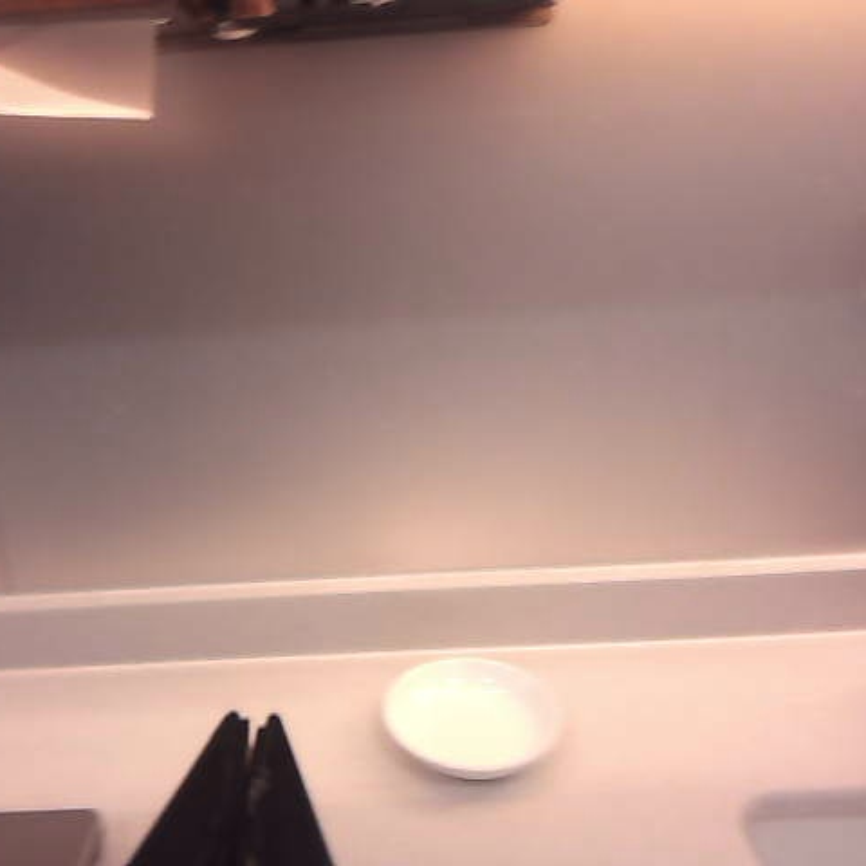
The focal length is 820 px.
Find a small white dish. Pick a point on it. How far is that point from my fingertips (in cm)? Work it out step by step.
Where the fingertips would meet: pixel (256, 749), depth ~ 9.6 cm
Small white dish: pixel (471, 718), depth ~ 49.6 cm
Ahead = object depth - fingertip depth = 49.6 - 9.6 = 40.0 cm
Right of the fingertips ~ 9.2 cm
Down from the fingertips ~ 13.7 cm
Distance = sqrt(ahead**2 + right**2 + down**2) = sqrt(40.0**2 + 9.2**2 + 13.7**2) = 43.3 cm
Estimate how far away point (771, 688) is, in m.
0.52
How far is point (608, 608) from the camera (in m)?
0.57
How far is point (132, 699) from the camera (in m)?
0.55
